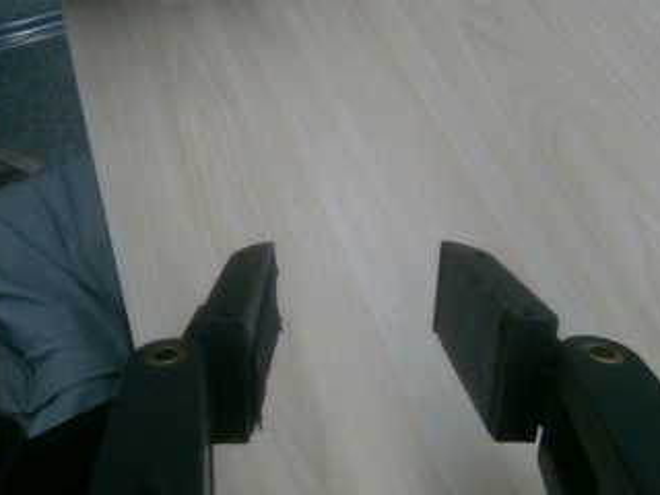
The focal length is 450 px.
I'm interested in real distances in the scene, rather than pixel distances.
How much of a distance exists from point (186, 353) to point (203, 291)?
0.157 metres

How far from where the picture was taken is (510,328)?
0.238 ft

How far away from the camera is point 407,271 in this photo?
22.5 centimetres

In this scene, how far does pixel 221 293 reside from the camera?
8.0 centimetres

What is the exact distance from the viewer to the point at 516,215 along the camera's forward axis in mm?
239

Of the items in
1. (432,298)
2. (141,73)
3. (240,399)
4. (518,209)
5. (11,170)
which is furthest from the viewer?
(11,170)

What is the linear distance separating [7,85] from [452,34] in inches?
40.43

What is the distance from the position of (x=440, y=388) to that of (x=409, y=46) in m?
0.207

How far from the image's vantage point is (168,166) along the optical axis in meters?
0.247

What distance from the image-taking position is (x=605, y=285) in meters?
0.224

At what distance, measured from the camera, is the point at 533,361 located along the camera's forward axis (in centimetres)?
7.3

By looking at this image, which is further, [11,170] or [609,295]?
[11,170]

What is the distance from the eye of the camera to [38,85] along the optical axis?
934 mm

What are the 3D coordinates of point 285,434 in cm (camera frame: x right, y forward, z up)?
(-1.9, 19.5, -8.1)

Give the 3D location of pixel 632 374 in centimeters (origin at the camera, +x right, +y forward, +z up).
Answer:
(4.3, 6.5, -1.8)

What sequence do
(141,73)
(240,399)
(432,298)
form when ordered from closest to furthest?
(240,399), (432,298), (141,73)

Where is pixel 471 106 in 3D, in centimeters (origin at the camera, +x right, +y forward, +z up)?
(8.3, 26.6, 8.3)

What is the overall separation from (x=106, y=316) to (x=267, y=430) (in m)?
0.131

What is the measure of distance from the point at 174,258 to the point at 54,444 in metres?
0.171

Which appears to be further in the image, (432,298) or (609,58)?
(609,58)

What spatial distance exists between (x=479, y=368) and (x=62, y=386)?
233 mm

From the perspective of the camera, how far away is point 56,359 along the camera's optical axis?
0.237 meters

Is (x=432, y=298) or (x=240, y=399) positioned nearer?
(x=240, y=399)
